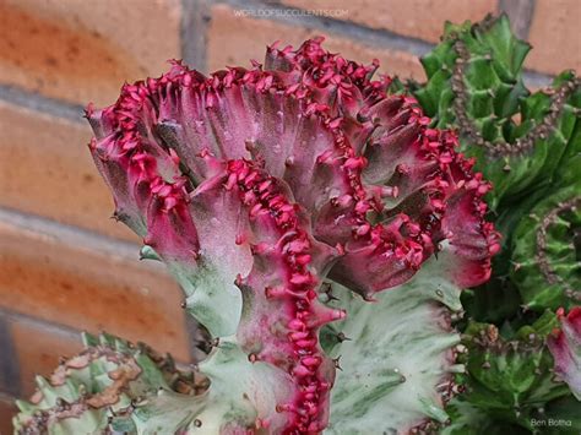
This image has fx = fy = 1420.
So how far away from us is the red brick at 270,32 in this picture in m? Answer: 1.17 m
